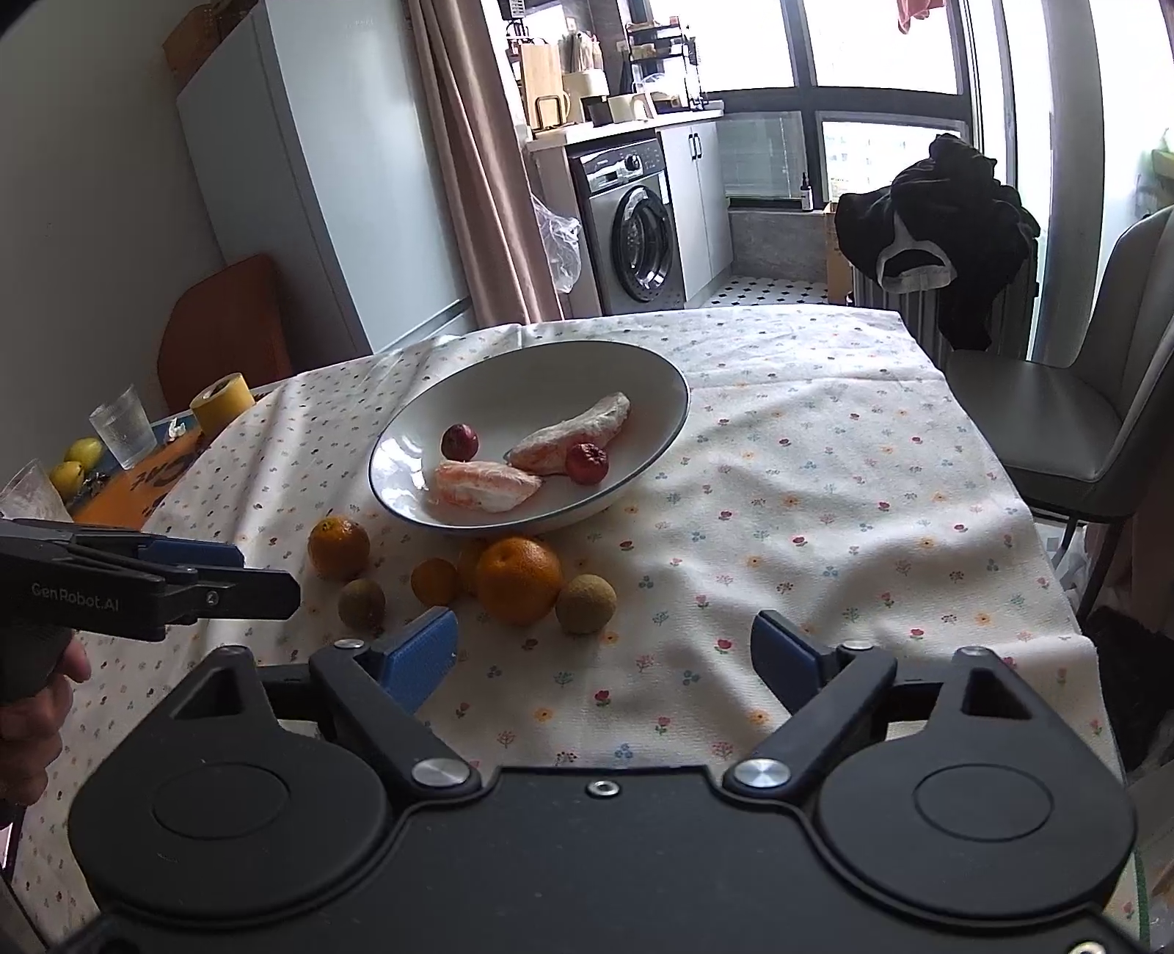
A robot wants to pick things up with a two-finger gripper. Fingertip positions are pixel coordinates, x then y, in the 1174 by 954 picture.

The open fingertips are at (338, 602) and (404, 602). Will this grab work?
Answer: Yes

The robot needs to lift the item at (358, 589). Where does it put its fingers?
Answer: [[332, 637], [401, 585]]

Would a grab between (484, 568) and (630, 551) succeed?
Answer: No

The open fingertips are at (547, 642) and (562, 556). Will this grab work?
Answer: No

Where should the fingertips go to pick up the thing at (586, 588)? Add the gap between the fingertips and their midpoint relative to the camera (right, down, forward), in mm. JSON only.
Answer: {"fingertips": [[473, 608], [629, 583]], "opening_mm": 77, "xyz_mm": [-26, 54, 257]}

